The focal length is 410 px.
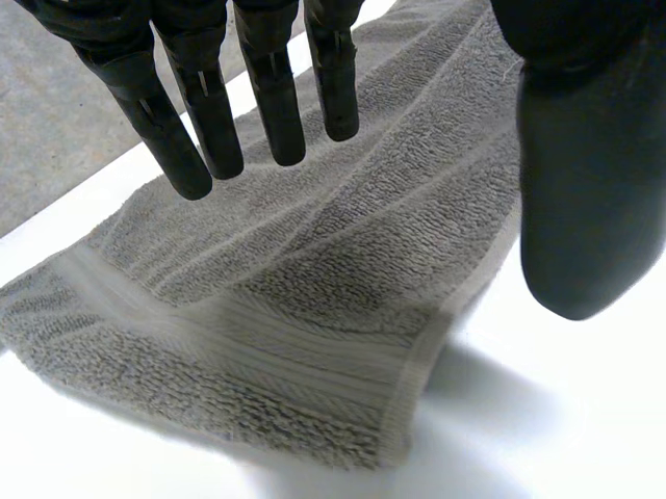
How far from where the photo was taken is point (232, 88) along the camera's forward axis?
681 mm

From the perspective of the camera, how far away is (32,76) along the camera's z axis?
553 millimetres

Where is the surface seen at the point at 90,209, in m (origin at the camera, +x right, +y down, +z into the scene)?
(-0.314, -0.056, 0.523)

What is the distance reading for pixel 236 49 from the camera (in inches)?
28.39

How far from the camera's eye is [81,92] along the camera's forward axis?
593 mm

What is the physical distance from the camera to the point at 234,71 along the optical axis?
72.8 centimetres

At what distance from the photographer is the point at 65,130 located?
1.942 feet

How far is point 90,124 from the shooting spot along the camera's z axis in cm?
61.0

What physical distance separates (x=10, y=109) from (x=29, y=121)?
0.075 feet

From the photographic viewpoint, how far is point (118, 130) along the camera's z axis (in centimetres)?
63.7

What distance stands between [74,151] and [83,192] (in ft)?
0.26

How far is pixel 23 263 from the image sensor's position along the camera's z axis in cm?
47.9

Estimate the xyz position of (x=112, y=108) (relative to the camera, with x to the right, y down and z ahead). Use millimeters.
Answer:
(-340, -223, 624)

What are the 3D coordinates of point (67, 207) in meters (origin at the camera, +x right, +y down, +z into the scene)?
(-0.371, -0.063, 0.563)
